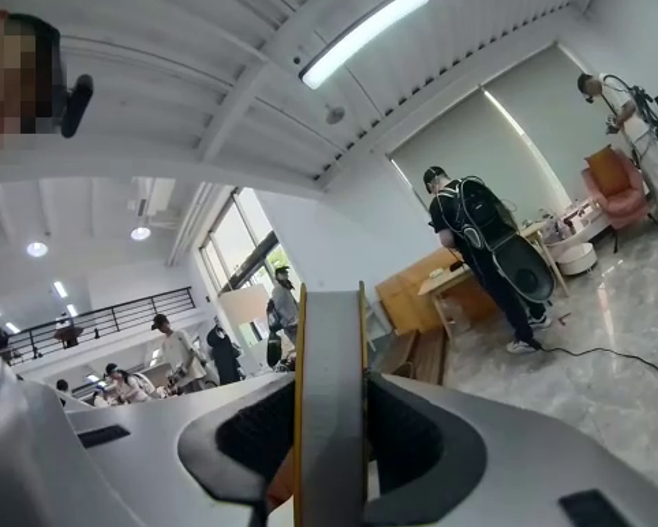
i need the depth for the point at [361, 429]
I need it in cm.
About 7.7 cm
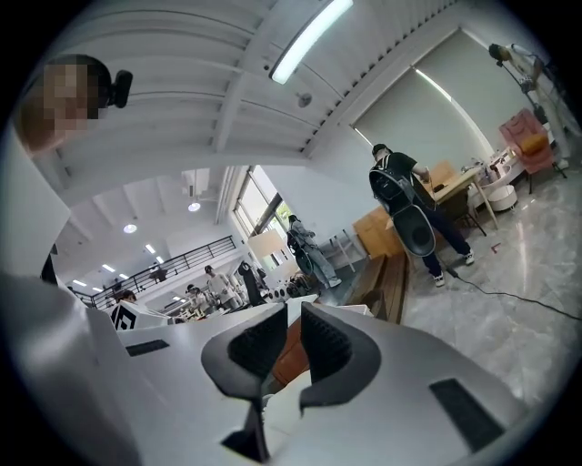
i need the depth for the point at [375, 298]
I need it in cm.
About 84.0 cm
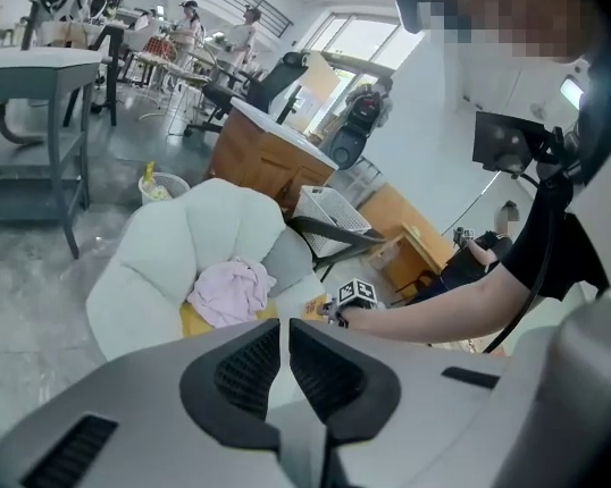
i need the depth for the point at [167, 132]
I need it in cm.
About 104.3 cm
